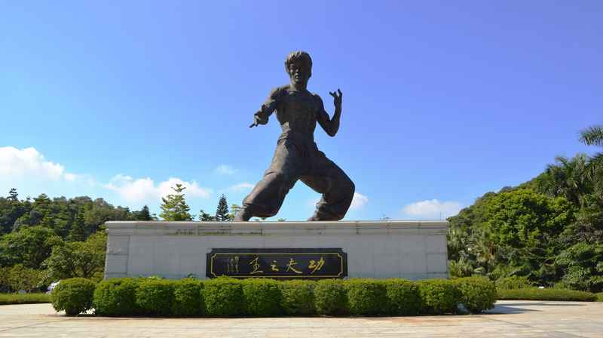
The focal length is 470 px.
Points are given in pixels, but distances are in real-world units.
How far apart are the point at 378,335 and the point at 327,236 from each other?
158 inches

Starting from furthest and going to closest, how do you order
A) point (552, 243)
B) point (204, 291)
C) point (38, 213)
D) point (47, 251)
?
point (38, 213)
point (47, 251)
point (552, 243)
point (204, 291)

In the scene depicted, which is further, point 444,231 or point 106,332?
point 444,231

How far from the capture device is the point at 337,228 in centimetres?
906

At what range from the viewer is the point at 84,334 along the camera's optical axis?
5.20 m

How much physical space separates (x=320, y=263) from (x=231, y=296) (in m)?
2.04

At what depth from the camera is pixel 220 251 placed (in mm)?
8914

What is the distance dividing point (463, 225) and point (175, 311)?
48.5 m

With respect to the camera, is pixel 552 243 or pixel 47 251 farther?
pixel 47 251

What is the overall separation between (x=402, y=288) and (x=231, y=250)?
129 inches

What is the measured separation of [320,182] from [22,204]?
7383 centimetres

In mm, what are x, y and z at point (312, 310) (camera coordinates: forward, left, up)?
(7582, -176, -2280)

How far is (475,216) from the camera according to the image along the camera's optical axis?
55.1 m

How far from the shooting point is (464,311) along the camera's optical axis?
783cm

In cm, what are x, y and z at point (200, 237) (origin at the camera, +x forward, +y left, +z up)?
(902, 195, -131)

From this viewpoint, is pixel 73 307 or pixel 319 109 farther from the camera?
pixel 319 109

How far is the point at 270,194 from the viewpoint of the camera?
941cm

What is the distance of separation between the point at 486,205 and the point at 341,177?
36.9 m

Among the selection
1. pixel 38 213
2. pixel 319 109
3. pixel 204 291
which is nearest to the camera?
pixel 204 291

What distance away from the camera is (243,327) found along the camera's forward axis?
599 centimetres

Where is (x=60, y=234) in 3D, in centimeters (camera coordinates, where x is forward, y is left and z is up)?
(5325, 2729, -739)

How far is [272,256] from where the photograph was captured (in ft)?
28.9

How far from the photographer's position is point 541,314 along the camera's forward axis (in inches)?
286
